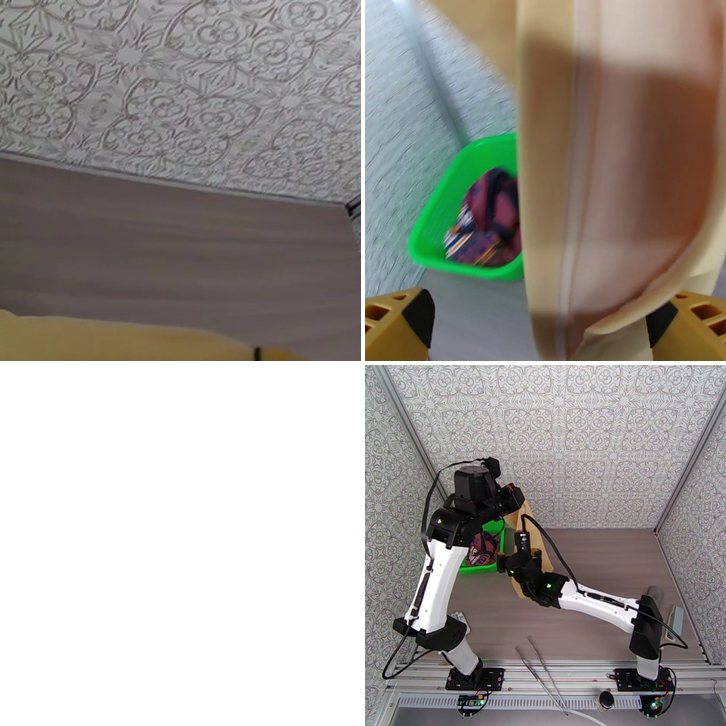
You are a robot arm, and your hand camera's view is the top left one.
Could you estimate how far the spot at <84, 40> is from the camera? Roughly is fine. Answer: Its depth is about 0.51 m.
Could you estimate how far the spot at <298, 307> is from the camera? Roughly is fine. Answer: Its depth is about 0.77 m.
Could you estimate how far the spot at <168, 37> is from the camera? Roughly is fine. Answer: Its depth is about 0.52 m.
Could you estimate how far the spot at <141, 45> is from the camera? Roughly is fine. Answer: Its depth is about 0.52 m.
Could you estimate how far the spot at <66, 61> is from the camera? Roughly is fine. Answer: Its depth is about 0.53 m.
